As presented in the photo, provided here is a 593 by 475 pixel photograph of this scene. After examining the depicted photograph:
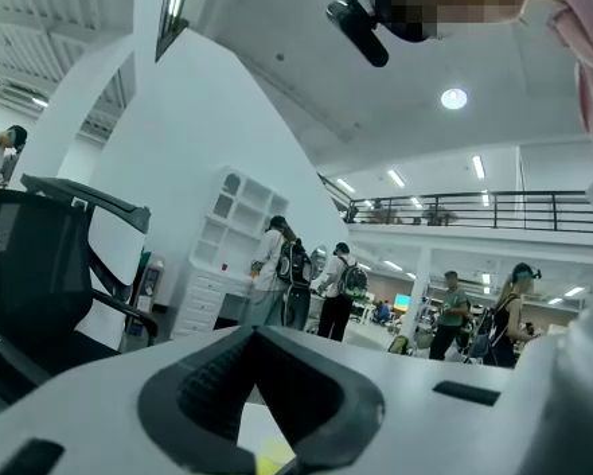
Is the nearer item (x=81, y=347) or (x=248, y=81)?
(x=81, y=347)

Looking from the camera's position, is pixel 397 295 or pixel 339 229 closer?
pixel 339 229

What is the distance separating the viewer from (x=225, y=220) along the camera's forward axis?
2113 millimetres

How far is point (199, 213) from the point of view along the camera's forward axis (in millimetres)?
2101

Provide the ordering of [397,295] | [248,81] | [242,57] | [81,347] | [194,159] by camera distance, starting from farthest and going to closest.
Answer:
[397,295] > [242,57] > [248,81] > [194,159] > [81,347]

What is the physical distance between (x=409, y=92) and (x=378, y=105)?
0.951m

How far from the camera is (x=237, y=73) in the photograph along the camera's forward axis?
221.9 centimetres

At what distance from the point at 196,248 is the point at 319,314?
6.964 feet

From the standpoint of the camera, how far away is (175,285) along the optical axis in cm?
199.6

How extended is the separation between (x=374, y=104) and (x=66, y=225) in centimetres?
652.9

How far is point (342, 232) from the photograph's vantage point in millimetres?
3687

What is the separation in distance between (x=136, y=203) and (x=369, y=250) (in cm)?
602.1

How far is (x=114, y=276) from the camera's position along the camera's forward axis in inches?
27.03

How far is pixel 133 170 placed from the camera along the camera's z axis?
161.1cm

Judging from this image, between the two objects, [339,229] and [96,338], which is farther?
[339,229]

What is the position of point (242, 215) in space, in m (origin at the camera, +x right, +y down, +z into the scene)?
(-0.630, -0.255, 2.317)

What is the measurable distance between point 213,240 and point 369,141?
6.018 m

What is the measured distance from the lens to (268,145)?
8.511 feet

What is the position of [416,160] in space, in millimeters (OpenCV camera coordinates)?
(3665, -2216, 5668)

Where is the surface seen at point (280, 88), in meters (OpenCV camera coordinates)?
(-0.293, -4.327, 5.052)

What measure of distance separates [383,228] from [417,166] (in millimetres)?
2560

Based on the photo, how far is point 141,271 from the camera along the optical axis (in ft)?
4.644

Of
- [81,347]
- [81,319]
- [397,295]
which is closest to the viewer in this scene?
[81,347]
